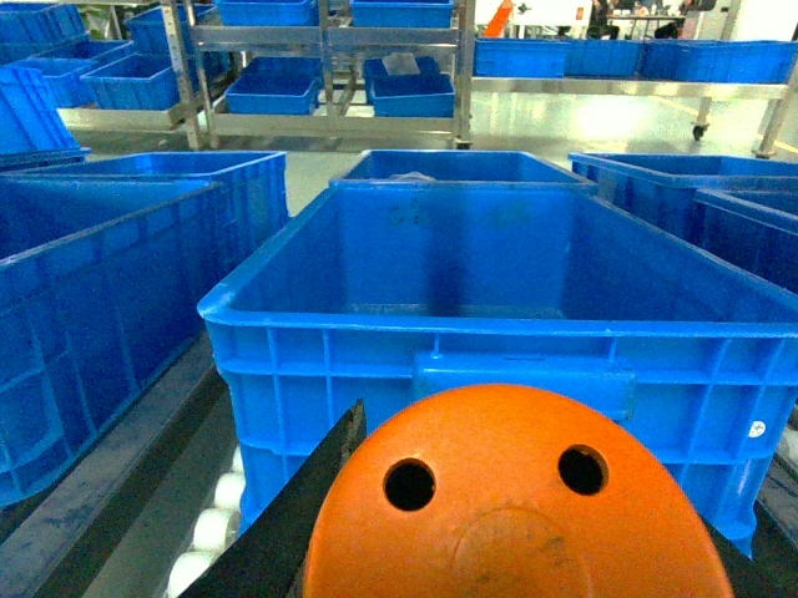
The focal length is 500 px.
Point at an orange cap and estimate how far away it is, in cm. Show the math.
Position in the image: (511, 511)
Opposite edges: (328, 490), (682, 490)
Size in pixels = 682 - 328 = 354 px
Physical size ~ 4.8 cm
Depth = focal length * physical size / size in pixels = 500 * 4.8 / 354 = 6.8 cm
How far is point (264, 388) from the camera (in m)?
0.25
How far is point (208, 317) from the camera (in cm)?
23.7
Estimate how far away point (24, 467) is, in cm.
33.9
